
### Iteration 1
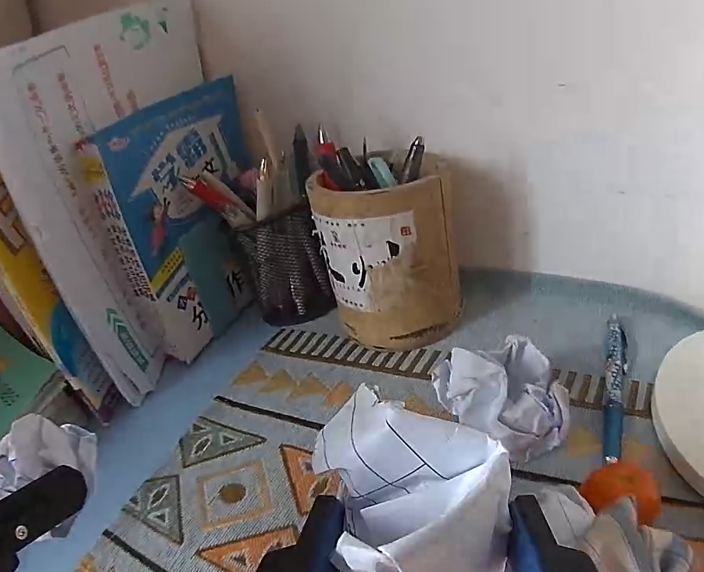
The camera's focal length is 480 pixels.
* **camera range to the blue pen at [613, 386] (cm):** 25.0
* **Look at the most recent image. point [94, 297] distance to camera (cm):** 33.4
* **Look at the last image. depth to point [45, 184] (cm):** 28.4

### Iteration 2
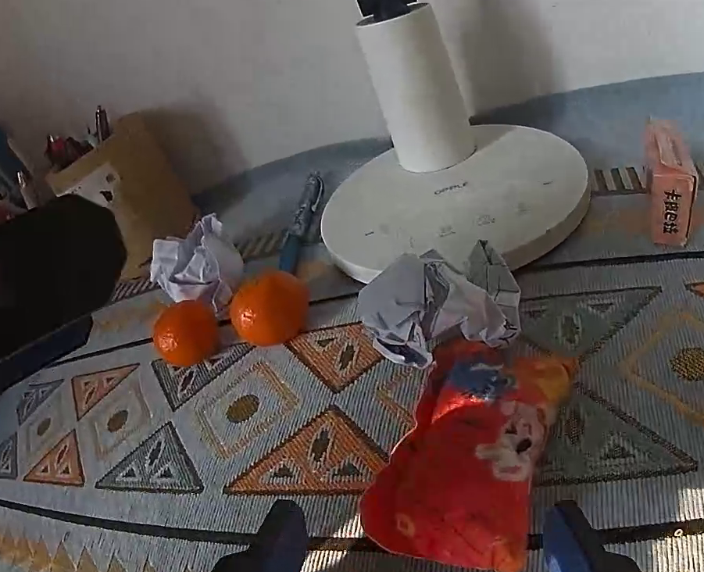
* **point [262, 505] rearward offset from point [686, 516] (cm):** 6.8
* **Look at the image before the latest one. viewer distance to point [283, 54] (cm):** 36.6
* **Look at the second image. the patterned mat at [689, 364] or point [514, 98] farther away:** point [514, 98]
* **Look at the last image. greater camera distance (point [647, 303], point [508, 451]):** point [647, 303]
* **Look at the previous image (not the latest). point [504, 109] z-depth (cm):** 30.5
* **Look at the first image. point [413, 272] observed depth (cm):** 31.1
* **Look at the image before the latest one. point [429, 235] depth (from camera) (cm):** 30.4
